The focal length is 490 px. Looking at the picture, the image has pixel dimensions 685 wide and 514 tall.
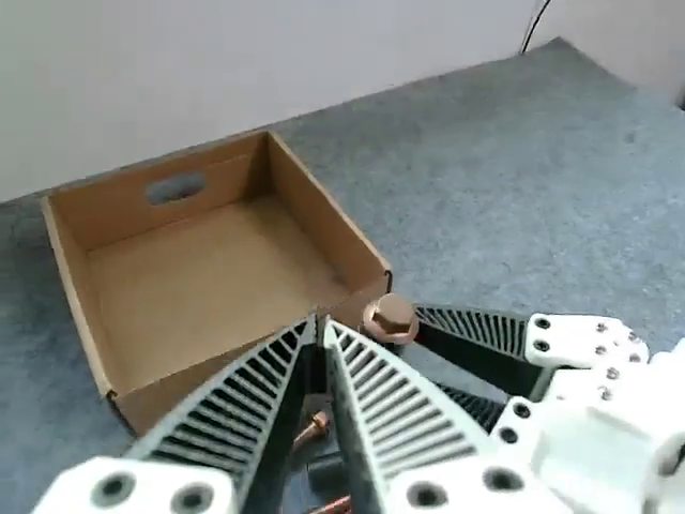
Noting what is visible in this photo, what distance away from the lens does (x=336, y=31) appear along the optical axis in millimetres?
506

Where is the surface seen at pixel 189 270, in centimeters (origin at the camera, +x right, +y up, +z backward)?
(-10.8, -1.4, -36.4)

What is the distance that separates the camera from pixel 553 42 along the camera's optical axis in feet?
2.179

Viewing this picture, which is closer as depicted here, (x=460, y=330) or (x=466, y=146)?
(x=460, y=330)

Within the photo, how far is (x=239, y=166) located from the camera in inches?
15.61

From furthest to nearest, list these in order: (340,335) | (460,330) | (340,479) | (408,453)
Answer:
(340,479) > (460,330) > (340,335) > (408,453)

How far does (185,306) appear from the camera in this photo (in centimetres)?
34.4

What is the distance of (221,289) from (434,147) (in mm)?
267

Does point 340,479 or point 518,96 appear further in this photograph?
point 518,96

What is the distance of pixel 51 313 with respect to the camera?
33.4cm

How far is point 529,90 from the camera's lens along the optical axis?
1.910 feet

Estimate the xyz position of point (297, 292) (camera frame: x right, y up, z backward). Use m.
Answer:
(-0.028, -0.031, -0.360)

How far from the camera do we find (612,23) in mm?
691

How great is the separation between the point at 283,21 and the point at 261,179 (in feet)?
0.563

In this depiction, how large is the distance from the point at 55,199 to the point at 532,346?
12.51 inches

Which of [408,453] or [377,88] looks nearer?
[408,453]

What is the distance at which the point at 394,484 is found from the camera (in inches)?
2.83

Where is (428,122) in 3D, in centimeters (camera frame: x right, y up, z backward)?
(10.1, 13.8, -52.3)

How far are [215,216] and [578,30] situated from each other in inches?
22.80

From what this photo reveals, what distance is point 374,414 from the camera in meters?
0.090

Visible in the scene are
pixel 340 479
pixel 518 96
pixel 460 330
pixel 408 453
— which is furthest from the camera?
pixel 518 96

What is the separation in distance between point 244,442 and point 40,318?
30.7cm

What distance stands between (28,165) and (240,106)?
0.205 meters
